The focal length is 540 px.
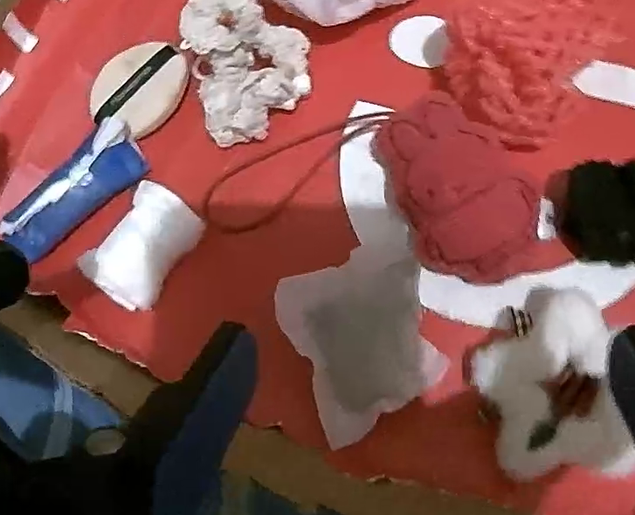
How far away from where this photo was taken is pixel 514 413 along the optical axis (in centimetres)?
15.6

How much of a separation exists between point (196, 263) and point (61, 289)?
6.7 centimetres

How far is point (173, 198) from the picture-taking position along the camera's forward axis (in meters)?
0.199

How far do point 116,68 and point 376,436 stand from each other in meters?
0.207

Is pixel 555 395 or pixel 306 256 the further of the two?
pixel 306 256

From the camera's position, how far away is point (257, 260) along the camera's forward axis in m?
0.204

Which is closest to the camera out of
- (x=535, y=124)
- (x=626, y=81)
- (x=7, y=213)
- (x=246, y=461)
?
(x=246, y=461)

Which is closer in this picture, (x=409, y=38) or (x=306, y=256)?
(x=306, y=256)

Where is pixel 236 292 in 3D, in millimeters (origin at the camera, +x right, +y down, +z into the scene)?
(-31, 13, 201)

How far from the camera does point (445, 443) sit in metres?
0.166

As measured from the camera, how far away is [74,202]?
22.3cm

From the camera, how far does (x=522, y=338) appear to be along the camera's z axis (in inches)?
6.37

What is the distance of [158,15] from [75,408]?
0.672ft

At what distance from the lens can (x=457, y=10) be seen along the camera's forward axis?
17.7cm

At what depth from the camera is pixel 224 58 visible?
213 mm

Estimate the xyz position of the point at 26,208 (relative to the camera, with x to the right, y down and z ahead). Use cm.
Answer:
(-13.2, -1.7, 21.7)

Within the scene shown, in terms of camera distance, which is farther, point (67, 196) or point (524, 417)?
point (67, 196)

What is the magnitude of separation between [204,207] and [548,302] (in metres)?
0.137

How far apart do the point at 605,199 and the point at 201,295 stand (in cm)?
14.9

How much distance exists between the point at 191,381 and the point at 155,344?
0.360ft

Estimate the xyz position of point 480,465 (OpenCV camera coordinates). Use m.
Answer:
(0.049, 0.069, 0.160)

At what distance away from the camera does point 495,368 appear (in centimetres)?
16.0

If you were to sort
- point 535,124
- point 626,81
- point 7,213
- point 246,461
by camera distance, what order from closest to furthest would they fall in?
point 246,461 < point 535,124 < point 626,81 < point 7,213
